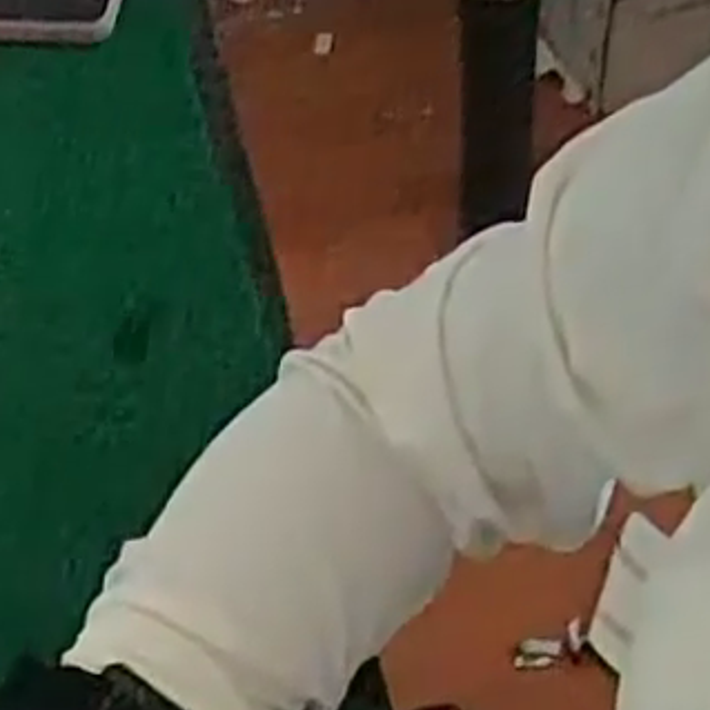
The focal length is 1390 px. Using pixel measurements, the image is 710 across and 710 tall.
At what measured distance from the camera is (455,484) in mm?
438

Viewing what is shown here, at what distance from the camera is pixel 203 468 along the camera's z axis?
45.7cm

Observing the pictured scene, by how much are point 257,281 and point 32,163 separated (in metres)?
0.15

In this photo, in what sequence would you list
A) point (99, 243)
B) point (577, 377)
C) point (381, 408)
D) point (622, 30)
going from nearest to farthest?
point (577, 377), point (381, 408), point (99, 243), point (622, 30)

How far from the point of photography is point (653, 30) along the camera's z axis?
145.5 cm

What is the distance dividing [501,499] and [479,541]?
0.02 metres

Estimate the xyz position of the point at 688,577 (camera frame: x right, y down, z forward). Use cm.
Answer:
(8.2, 5.4, 34.7)

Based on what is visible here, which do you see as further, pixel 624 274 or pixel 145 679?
pixel 145 679

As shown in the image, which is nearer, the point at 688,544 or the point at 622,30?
the point at 688,544

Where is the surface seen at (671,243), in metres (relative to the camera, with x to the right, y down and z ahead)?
(0.078, -0.028, 0.345)

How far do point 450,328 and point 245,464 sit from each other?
0.08m

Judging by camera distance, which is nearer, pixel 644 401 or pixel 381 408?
pixel 644 401

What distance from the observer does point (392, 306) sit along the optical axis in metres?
0.46

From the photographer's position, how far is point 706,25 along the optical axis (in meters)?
1.48

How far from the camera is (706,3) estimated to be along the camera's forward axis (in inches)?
57.02

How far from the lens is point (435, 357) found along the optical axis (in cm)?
44.5

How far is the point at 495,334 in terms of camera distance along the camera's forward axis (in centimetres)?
42.9

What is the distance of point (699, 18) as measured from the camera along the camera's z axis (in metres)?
1.46

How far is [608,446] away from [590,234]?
0.197 ft

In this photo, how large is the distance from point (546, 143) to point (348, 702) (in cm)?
117.9

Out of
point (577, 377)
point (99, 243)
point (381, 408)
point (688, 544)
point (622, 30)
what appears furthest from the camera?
point (622, 30)

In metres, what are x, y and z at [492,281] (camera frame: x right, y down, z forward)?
(0.044, -0.023, 0.439)
